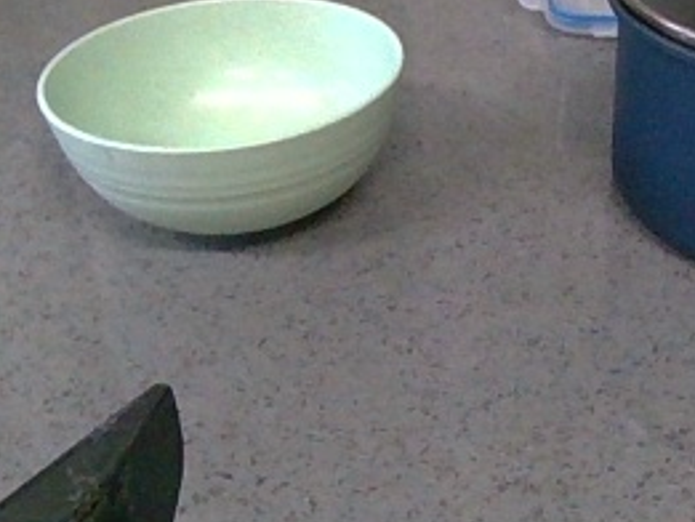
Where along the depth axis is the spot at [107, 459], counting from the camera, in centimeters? 9.1 centimeters
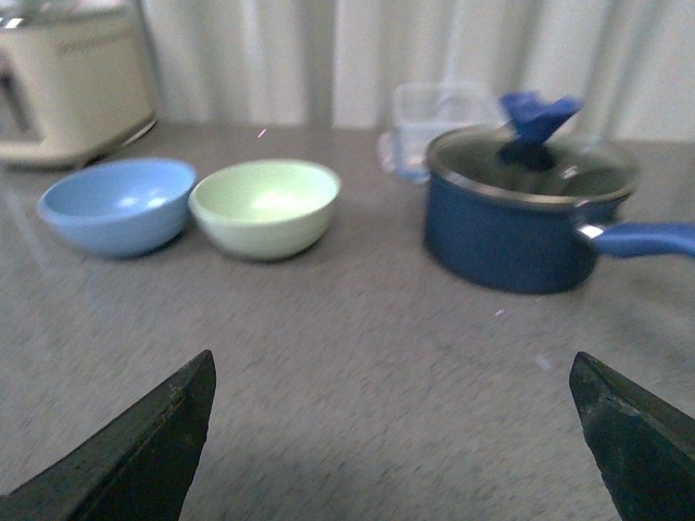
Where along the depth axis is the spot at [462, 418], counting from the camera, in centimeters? 25.7 centimeters
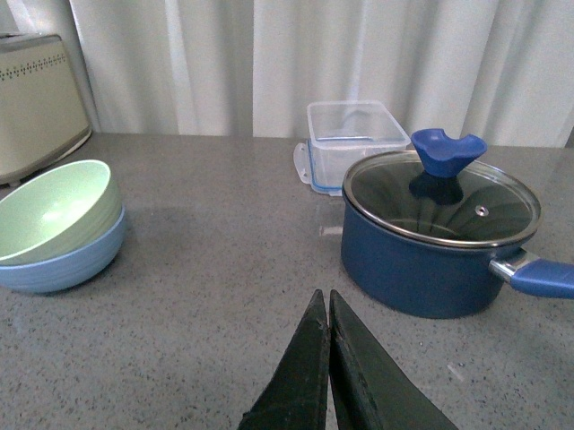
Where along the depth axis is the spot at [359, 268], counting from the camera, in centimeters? 33.3 centimeters
